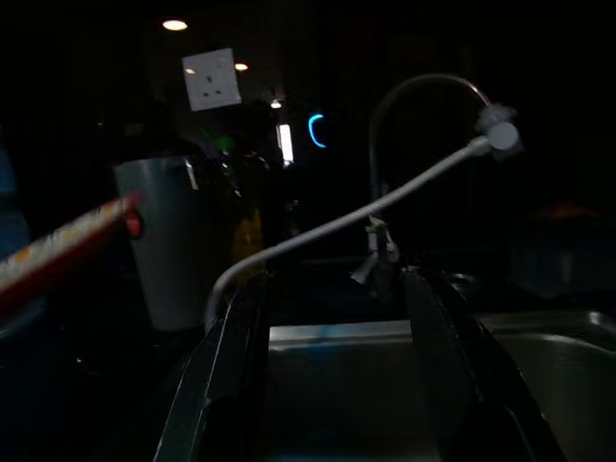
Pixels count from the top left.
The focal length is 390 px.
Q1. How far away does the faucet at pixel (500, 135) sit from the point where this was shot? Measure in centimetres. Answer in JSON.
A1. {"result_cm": 42.8}

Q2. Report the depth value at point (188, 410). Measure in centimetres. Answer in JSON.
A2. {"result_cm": 6.5}

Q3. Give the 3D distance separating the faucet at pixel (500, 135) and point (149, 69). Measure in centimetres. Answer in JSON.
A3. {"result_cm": 54.4}

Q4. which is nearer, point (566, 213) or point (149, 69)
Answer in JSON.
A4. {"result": "point (566, 213)"}

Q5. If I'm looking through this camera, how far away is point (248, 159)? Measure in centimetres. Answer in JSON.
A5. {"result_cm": 61.0}

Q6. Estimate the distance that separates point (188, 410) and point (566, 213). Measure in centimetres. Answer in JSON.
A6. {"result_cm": 58.3}

